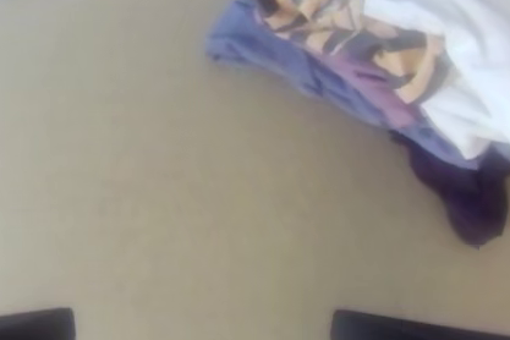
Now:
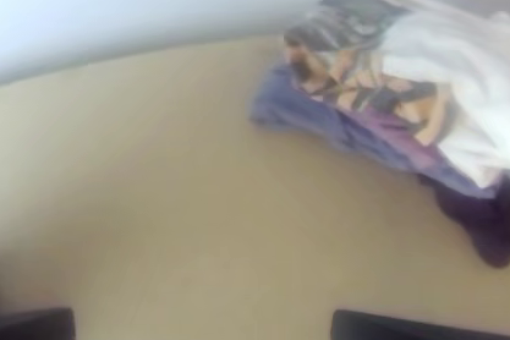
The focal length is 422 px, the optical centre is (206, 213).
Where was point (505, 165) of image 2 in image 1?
[497, 138]
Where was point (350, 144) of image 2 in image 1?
[317, 91]
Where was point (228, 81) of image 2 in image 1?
[184, 11]
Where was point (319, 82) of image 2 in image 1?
[287, 18]
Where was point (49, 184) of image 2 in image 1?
out of view
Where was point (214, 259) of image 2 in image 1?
[156, 214]
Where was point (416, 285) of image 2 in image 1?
[382, 257]
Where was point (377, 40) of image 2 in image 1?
out of view
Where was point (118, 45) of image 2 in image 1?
out of view
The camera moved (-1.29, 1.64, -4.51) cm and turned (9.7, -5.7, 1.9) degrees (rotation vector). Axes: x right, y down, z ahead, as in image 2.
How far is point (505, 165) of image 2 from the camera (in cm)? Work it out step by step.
Match in image 1: (497, 138)
Lens distortion: too large to triangulate
Depth ≈ 25.0 cm
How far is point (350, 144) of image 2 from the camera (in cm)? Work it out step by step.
Match in image 1: (317, 91)
Lens distortion: too large to triangulate
Depth ≈ 39.6 cm
